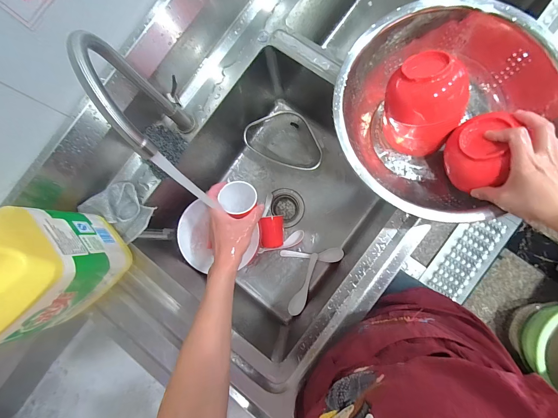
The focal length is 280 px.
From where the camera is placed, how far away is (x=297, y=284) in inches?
29.80

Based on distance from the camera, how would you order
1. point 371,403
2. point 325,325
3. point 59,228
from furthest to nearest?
point 325,325, point 59,228, point 371,403

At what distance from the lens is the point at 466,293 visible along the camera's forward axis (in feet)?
4.01

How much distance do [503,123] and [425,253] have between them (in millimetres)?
968

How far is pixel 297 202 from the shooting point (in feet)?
2.63

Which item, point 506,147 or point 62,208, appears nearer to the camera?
point 506,147

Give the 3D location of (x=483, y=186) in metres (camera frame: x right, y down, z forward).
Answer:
(0.305, -0.033, 0.417)

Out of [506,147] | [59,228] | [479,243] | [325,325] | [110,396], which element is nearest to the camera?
[506,147]

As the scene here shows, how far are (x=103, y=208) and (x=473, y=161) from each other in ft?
2.13

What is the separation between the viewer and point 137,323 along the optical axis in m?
0.54

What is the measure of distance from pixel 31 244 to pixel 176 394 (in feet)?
0.87

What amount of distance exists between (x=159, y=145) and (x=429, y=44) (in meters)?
0.54

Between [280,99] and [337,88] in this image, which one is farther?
[280,99]

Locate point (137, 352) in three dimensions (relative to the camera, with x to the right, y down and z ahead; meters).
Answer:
(-0.277, 0.282, 0.551)

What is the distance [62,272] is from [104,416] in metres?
0.56

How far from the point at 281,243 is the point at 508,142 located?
51.6 centimetres

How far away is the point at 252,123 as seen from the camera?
73.7cm

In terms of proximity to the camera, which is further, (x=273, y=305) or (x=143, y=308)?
(x=273, y=305)

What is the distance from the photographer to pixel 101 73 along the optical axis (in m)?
0.49

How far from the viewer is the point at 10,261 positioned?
1.122 ft

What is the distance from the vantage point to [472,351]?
336 millimetres

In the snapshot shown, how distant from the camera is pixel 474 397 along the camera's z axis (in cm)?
19.0

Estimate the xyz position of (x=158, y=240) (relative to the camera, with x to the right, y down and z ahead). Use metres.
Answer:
(-0.307, 0.081, 0.717)
